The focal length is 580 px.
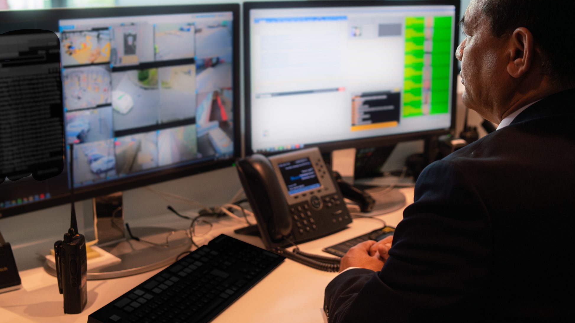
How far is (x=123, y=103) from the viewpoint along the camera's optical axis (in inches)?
48.0

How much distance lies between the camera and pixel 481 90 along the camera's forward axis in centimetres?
90

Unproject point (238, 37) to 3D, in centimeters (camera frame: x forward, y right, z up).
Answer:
(139, -12, 30)

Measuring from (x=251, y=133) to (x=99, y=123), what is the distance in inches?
15.9

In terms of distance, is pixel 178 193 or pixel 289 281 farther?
pixel 178 193

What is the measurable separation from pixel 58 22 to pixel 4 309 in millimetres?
539

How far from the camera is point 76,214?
4.46 ft

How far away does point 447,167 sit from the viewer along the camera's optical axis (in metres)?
0.77

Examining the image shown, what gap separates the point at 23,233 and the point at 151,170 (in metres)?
0.33

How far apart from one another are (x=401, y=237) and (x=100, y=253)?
0.71m

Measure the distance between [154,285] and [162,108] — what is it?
406 millimetres

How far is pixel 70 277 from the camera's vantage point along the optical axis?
40.7 inches

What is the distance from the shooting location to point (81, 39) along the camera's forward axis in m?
1.12

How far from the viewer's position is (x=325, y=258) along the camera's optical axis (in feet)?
4.15

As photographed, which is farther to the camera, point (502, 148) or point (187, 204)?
point (187, 204)

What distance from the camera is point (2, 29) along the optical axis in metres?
1.02

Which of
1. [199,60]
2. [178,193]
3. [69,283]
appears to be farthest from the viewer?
[178,193]

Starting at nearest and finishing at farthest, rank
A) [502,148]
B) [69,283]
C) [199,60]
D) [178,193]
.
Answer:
[502,148], [69,283], [199,60], [178,193]

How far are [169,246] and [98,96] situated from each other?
0.37 metres

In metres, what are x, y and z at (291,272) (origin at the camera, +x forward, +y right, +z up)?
(1.23, 0.01, -0.24)

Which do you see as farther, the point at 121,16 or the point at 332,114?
the point at 332,114

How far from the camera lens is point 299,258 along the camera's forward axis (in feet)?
4.19

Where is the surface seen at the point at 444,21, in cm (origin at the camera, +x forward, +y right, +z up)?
(169, 46, 41)
